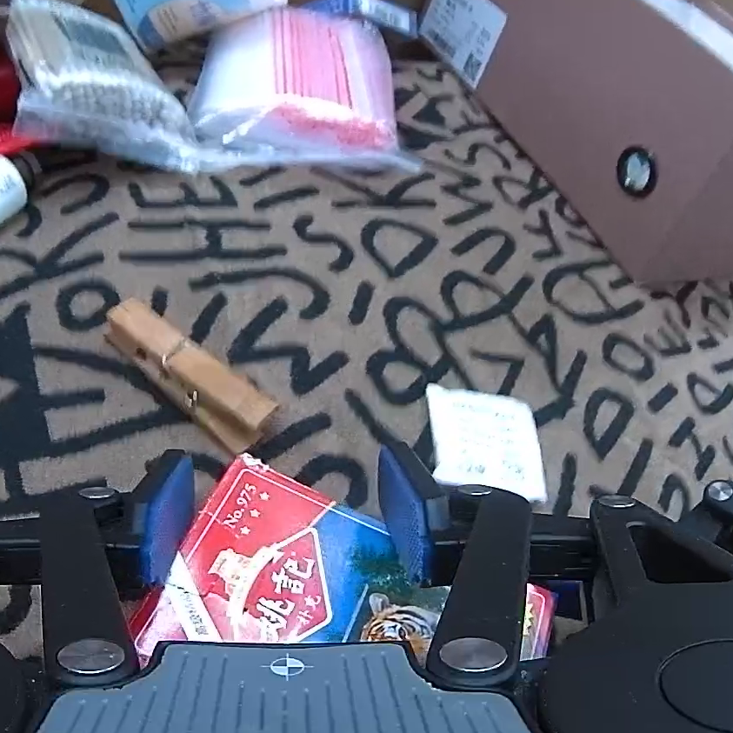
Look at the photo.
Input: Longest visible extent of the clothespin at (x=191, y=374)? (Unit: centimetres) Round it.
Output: Around 6 cm
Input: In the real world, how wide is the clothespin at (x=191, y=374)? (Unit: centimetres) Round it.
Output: Around 2 cm
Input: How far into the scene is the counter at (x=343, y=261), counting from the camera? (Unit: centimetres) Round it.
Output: Around 25 cm
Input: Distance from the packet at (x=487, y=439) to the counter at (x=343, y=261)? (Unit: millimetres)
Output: Around 91 mm
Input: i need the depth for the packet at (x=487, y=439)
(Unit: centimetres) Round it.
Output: Around 20 cm
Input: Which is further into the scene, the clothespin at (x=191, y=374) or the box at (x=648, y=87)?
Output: The box
